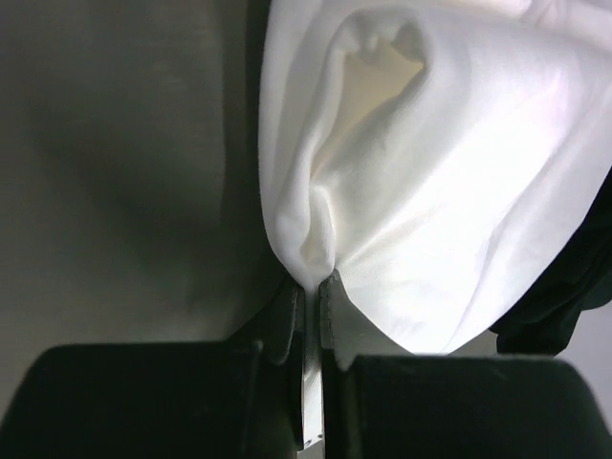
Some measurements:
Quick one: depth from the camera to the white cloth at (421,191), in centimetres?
It's about 16.1 centimetres away.
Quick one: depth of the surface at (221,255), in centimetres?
It's about 13.1 centimetres away.
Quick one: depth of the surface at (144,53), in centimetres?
It's about 8.6 centimetres away.
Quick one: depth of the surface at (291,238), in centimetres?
It's about 12.8 centimetres away.
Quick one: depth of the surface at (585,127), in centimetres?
It's about 20.8 centimetres away.
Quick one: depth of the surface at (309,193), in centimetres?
It's about 13.1 centimetres away.
